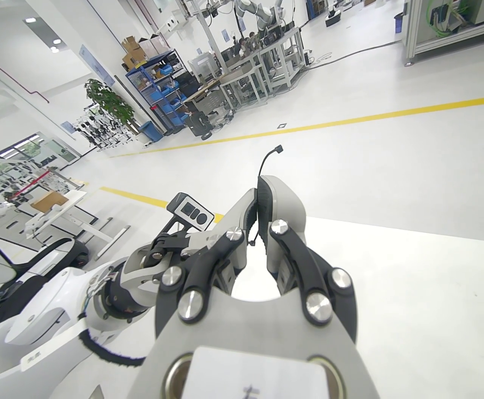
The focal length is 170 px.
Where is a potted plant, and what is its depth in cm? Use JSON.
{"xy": [98, 92], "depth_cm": 405.7}
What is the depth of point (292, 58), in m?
3.510
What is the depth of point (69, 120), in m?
5.174
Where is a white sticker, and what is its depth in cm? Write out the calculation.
Pixel: (219, 373)
Edge pixels: (188, 372), (324, 372)
Span in pixels = 324 - 188 = 136 px
Actual span ≈ 3.4 cm
Depth = focal length · actual span / span in pixels = 170 · 3.4 / 136 = 4.2 cm
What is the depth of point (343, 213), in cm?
117.4
